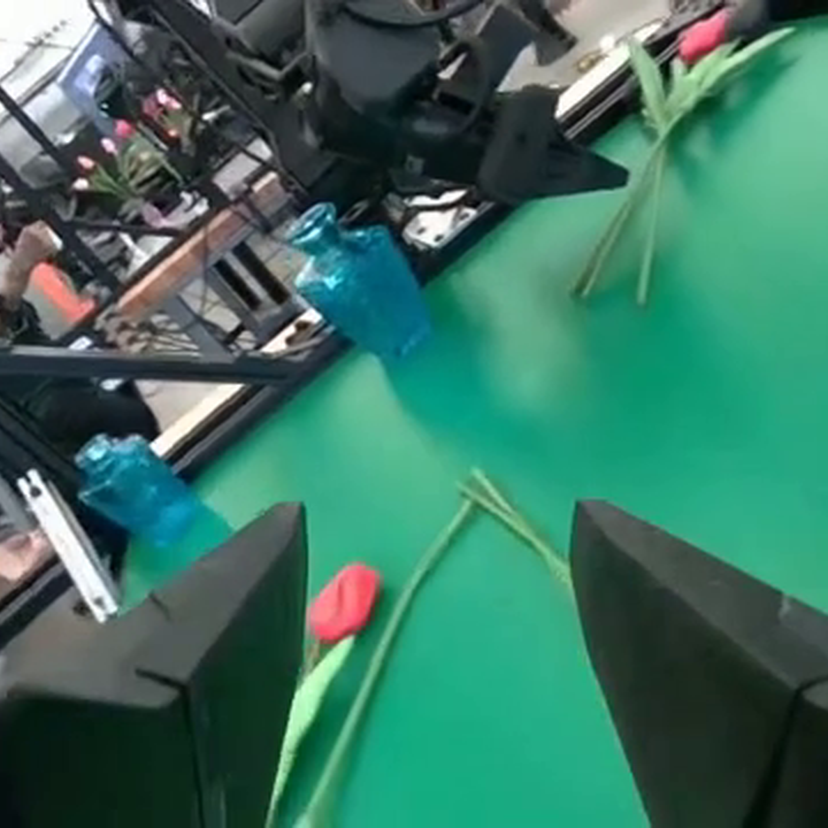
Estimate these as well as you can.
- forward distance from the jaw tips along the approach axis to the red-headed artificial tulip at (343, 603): 22.8 cm
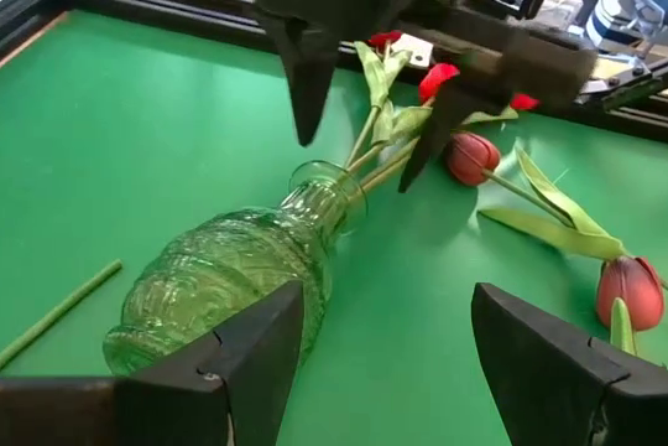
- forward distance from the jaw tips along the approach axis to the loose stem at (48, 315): 6.0 cm
